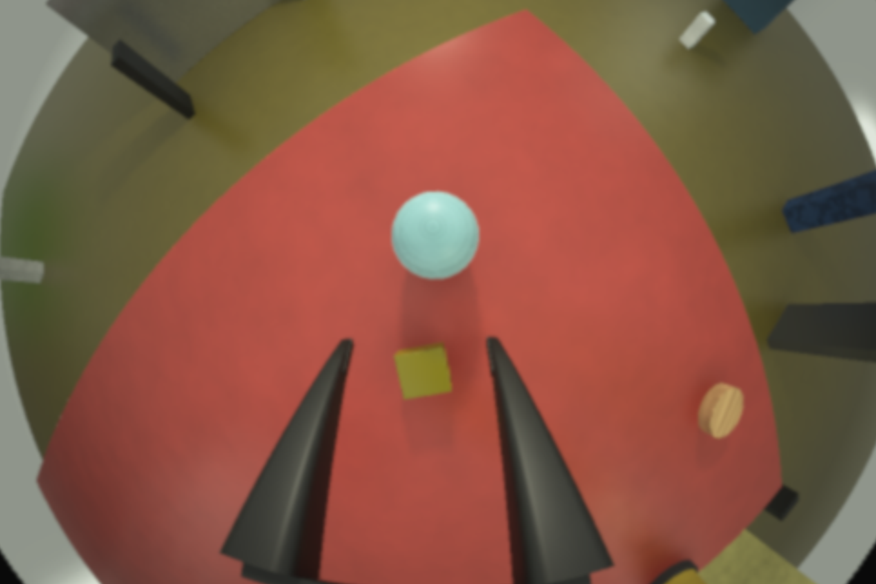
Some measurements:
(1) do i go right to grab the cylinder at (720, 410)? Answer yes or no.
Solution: Yes
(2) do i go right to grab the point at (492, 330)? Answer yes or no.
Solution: Yes
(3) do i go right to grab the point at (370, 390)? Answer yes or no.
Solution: No
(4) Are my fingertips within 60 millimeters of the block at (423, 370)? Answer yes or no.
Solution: No
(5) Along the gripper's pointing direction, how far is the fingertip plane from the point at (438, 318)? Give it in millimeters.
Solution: 102 millimeters
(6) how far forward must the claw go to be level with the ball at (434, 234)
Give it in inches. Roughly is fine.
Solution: 4 inches
